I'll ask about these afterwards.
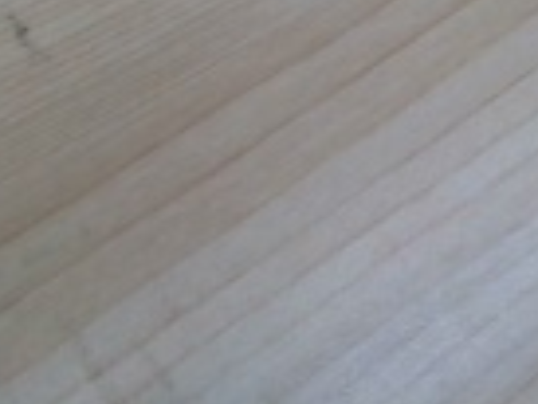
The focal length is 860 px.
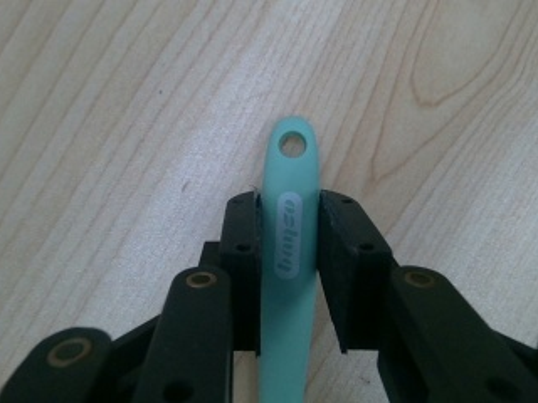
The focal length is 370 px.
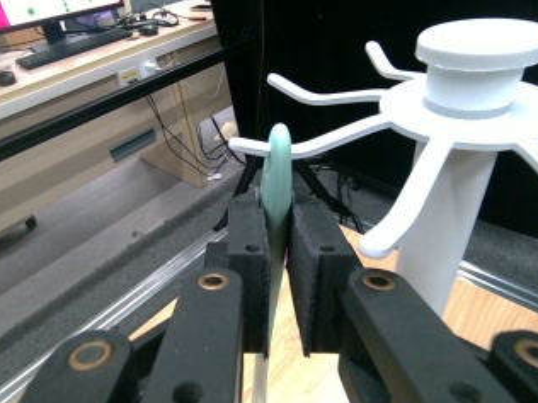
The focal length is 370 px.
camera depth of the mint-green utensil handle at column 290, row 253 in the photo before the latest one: 91 mm
